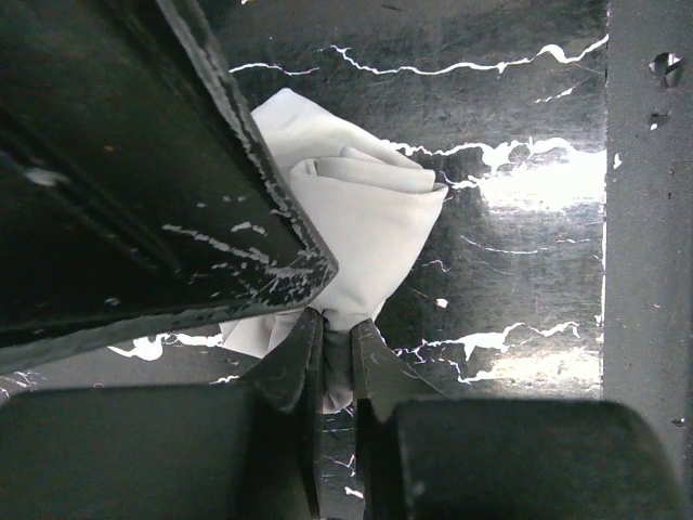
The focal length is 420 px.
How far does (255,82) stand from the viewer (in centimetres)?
15.6

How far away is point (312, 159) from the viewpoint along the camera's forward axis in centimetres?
13.1

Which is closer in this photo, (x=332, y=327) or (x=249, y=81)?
(x=332, y=327)

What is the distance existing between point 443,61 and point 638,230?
0.302 feet

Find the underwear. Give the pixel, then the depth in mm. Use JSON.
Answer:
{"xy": [363, 222], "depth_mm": 121}

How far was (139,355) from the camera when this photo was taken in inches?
7.19

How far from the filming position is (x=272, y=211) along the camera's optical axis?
0.07 m

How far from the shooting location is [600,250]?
0.14 metres

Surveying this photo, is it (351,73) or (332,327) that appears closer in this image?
(332,327)

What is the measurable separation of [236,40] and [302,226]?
110 millimetres

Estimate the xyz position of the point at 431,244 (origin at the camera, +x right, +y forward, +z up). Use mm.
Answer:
(30, 151, 7)

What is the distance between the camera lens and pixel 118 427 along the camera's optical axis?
32 millimetres

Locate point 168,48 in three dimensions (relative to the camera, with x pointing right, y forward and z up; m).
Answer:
(-0.021, 0.049, 0.025)

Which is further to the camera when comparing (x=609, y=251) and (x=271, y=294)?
(x=609, y=251)

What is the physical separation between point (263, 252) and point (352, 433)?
114 millimetres

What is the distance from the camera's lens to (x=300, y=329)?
0.12 meters

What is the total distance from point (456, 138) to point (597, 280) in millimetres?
68

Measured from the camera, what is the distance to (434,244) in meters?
0.15
